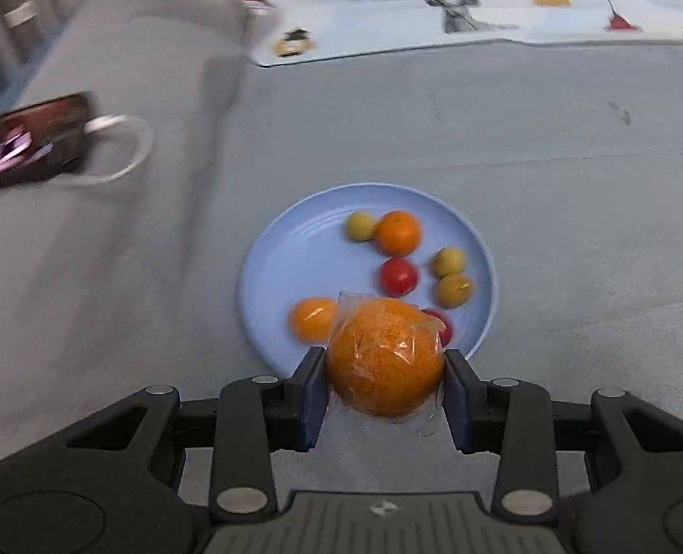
From the viewpoint, the spot at pixel x=263, y=202 is farther than the spot at pixel x=232, y=421 by approximately 365 mm.
Between the spot at pixel x=473, y=245 and the spot at pixel x=171, y=29, the distance is 353 mm.
In this image, the depth of the spot at pixel x=289, y=238 is roughly 414 mm.
From the lens, the spot at pixel x=605, y=234 is about 405 mm away.
